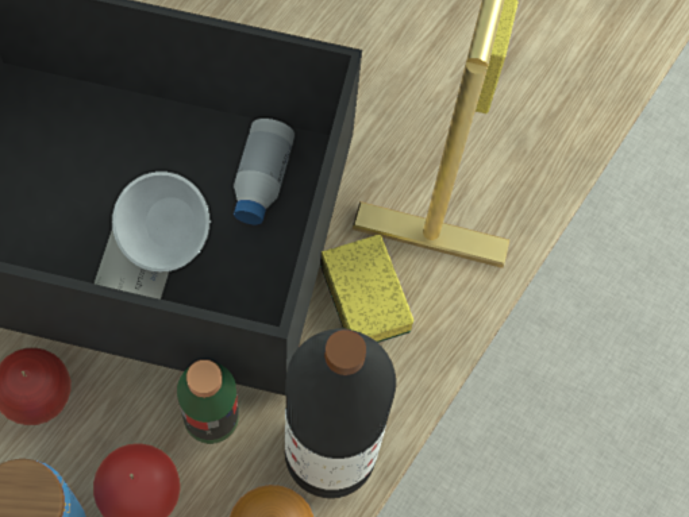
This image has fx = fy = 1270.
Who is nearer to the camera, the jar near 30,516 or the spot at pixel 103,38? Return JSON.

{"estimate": "jar near 30,516"}

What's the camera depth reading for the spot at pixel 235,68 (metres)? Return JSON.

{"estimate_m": 1.27}

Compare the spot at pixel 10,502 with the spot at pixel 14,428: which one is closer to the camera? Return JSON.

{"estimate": "spot at pixel 10,502"}

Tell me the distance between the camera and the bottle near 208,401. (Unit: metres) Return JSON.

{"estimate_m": 1.13}

